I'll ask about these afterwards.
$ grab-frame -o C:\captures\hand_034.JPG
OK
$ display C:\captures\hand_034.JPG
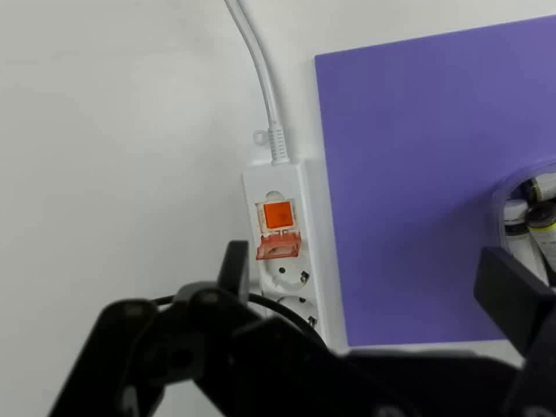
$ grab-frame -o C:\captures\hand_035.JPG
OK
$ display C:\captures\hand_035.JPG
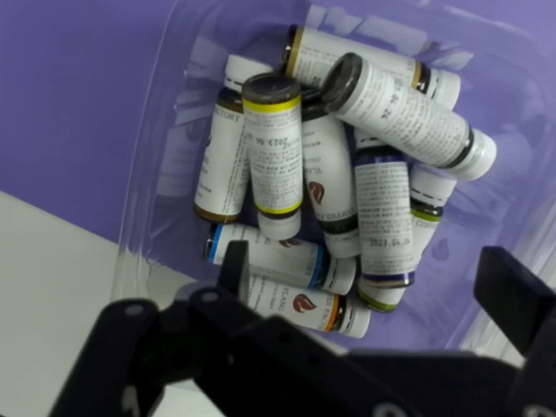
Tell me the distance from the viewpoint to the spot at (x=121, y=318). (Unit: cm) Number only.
10.4

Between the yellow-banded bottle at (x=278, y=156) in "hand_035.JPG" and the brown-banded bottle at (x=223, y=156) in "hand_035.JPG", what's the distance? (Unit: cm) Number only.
3.1

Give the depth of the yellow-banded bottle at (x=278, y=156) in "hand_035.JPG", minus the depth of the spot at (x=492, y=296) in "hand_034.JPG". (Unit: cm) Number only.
2.9

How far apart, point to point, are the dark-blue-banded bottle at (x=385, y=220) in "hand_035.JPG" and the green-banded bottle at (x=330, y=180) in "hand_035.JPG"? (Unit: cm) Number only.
3.1

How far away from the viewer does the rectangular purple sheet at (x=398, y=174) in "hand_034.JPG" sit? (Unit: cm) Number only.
34.8

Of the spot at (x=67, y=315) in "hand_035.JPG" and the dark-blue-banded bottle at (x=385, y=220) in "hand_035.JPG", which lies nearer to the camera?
dark-blue-banded bottle at (x=385, y=220) in "hand_035.JPG"

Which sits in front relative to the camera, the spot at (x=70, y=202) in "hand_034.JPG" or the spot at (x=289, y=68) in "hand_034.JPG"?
spot at (x=289, y=68) in "hand_034.JPG"

